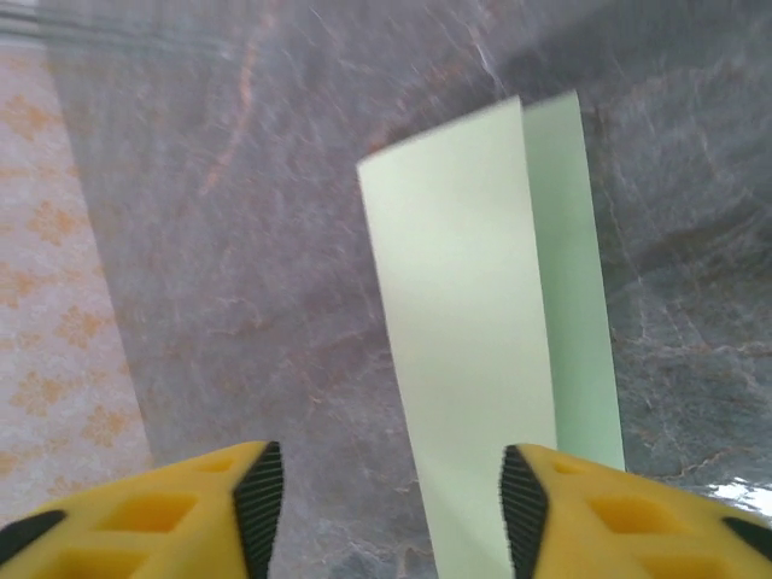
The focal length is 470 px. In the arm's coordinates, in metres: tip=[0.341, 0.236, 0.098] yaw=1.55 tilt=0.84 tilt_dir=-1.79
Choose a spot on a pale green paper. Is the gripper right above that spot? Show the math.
Pale green paper: pixel (449, 344)
Where the gripper would land: (589, 344)
Error right in the image: about -0.052 m
Error up in the image: about -0.016 m
Image right, in the arm's axes = (cos(yaw), sin(yaw)) = (cos(1.55), sin(1.55)) = (0.021, 1.000)
Image up, in the arm's axes = (-sin(yaw), cos(yaw)) = (-1.000, 0.021)
Move = error right * image right + error up * image up = -0.052 * (0.021, 1.000) + (-0.016) * (-1.000, 0.021) = (0.015, -0.052) m
Goal = tip + move = (0.341, 0.236) + (0.015, -0.052) = (0.356, 0.184) m
Length of the move = sqrt(0.015^2 + (-0.052)^2) = 0.054 m
Lined up (within 0.02 m)? 0.054 >= 0.02, so no
